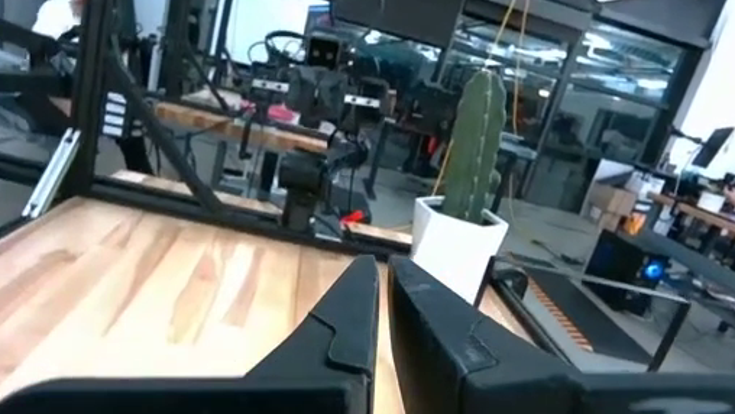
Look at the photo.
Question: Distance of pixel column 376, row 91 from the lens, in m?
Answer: 0.637 m

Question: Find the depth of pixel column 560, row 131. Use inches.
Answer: 194.4 in

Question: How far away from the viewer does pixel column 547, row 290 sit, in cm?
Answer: 364.5 cm

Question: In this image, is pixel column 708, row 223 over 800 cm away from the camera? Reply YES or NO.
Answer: NO

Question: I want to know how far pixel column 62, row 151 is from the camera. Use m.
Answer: 0.682 m

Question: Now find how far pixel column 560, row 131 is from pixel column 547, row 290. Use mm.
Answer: 2004 mm

